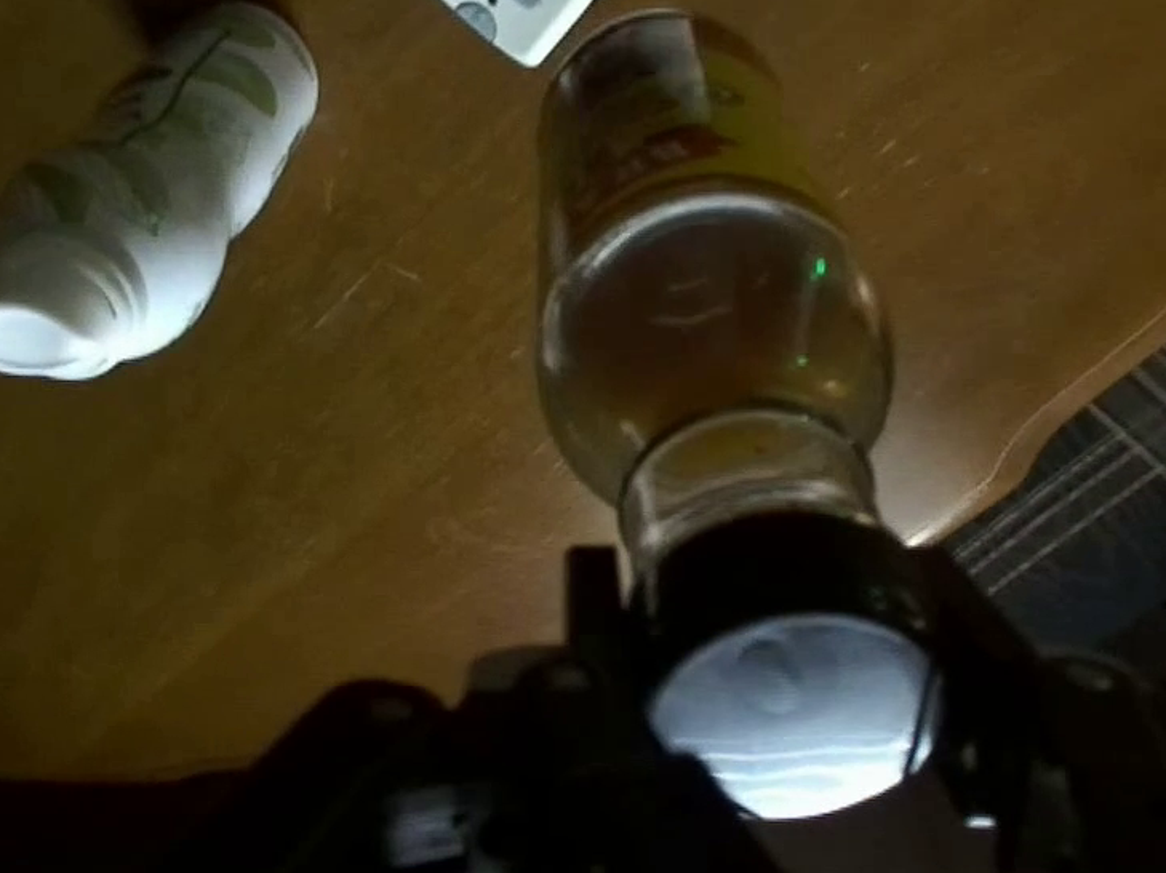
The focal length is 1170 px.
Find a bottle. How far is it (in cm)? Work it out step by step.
Pixel: (125, 208)
Edges: (60, 150), (226, 245)
Size in pixels = √((226 − 60)² + (245 − 150)²) = 191 px
Actual size ≈ 4.5 cm
Depth = focal length × actual size / size in pixels = 1170 × 4.5 / 191 = 27.6 cm
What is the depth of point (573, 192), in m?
0.216
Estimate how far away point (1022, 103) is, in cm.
41.6
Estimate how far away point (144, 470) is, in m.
0.515
